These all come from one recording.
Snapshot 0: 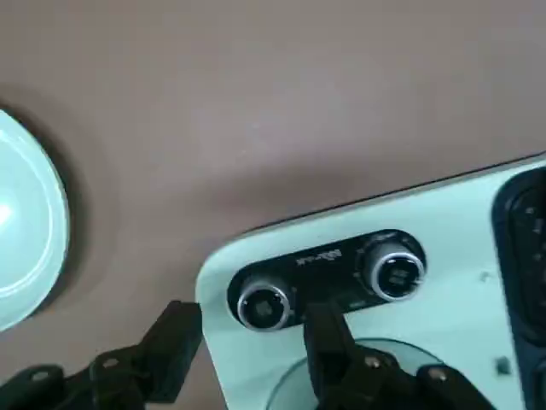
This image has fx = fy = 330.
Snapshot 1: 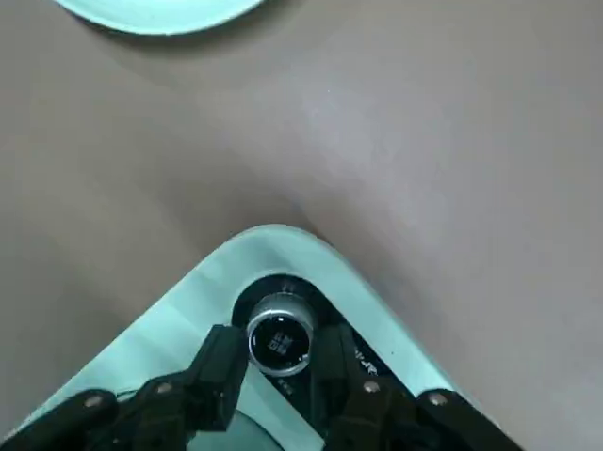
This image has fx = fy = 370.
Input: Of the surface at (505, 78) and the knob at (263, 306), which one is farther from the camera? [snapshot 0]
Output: surface at (505, 78)
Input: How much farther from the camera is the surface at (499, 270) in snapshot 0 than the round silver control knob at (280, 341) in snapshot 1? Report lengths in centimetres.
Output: 5.8
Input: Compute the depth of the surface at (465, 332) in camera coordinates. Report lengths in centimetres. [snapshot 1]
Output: 23.2
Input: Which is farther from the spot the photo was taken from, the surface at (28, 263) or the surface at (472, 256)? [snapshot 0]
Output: surface at (28, 263)
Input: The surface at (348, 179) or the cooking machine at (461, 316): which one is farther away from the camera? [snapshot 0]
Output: surface at (348, 179)
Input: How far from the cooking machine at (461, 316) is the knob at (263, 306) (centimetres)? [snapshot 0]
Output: 13.6
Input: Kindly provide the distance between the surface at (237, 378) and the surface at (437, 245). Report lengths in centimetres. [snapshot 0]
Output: 16.6
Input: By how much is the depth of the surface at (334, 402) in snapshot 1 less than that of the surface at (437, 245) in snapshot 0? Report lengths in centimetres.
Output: 10.4
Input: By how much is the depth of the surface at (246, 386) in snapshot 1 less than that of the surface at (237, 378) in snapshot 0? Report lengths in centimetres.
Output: 5.0
